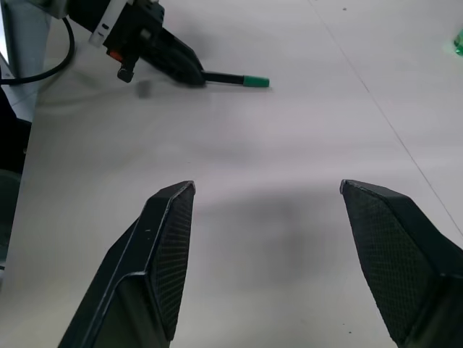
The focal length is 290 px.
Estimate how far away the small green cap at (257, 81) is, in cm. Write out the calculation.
Real size ~ 3.1 cm
Opposite edges: (244, 80), (269, 83)
Apparent size = sqrt((269 - 244)**2 + (83 - 80)**2) = 25 px
Depth = focal length * real size / apparent size = 290 * 3.1 / 25 = 36.0 cm
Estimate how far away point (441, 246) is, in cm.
6.1
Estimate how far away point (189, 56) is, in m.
0.31
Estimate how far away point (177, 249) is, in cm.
7.5
